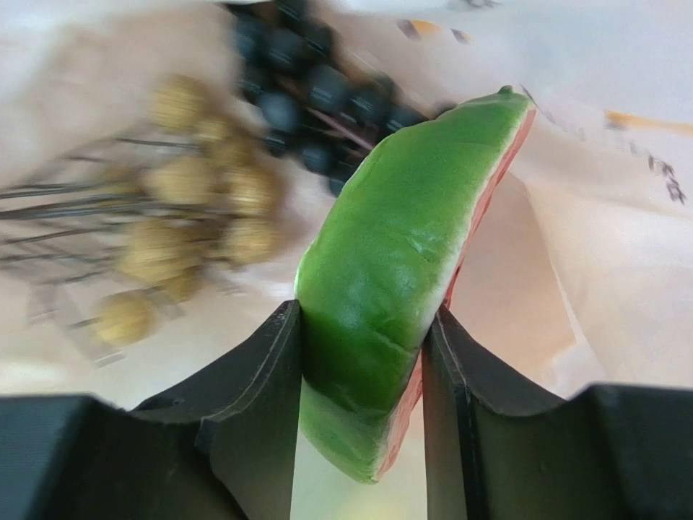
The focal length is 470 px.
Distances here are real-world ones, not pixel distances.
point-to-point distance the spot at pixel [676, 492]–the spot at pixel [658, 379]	12.2 inches
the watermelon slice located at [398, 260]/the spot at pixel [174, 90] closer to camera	the watermelon slice located at [398, 260]
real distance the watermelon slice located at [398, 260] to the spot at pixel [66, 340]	9.0 inches
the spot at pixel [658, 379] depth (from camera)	11.0 inches
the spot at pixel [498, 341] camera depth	10.7 inches
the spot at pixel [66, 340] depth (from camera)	10.3 inches
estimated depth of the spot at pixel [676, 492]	1.1 inches
